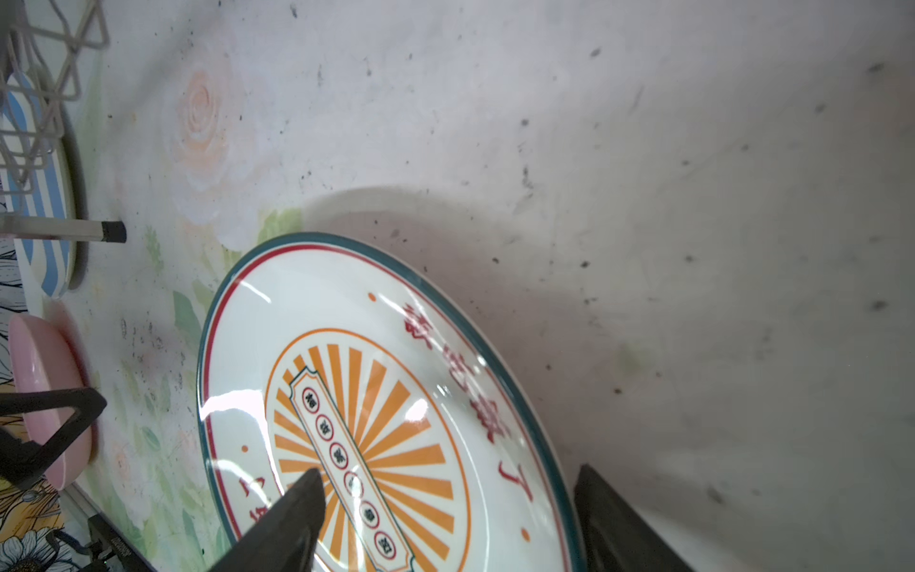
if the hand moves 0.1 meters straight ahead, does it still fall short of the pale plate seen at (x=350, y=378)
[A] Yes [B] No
B
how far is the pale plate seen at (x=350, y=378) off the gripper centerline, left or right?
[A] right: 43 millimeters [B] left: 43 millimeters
B
